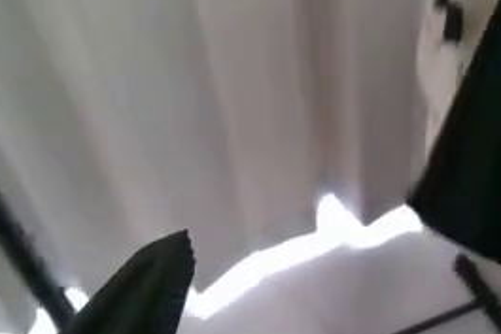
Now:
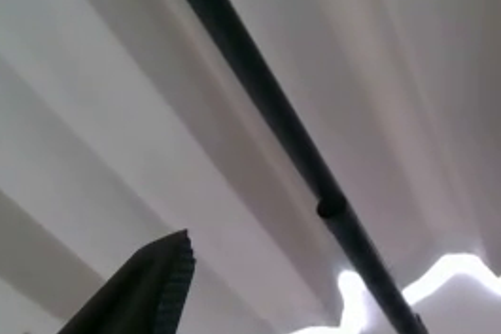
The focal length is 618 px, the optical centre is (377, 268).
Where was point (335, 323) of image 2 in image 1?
[22, 333]
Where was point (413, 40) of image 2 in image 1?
[116, 55]
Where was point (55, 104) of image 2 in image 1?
out of view
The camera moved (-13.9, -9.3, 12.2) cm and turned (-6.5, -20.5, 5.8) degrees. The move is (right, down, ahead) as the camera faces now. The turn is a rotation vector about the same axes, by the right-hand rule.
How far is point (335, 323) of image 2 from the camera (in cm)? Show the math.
In image 1: (22, 333)
Lens distortion: too large to triangulate
Depth by eye ≈ 125.5 cm
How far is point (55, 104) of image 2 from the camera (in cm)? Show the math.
In image 1: out of view, so can't triangulate
Depth by eye ≈ 76.3 cm
